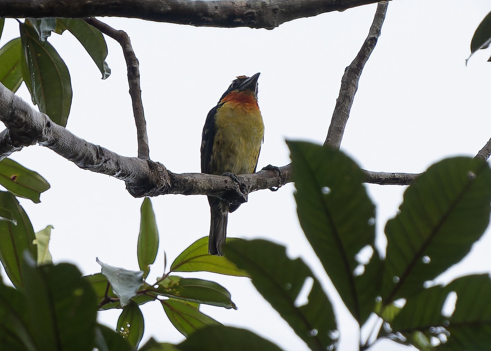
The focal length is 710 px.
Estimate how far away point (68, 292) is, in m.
0.277
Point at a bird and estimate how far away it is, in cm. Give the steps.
Position in the image: (230, 148)
Edges: (212, 254), (243, 75)
Span in pixels = sqrt((243 - 212)^2 + (254 - 75)^2) = 182 px
Real span: about 17.0 cm
Distance from the camera = focal length * real span / span in pixels = 710 * 17.0 / 182 = 66.3 cm
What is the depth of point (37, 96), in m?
0.431
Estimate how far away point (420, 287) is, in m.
0.282
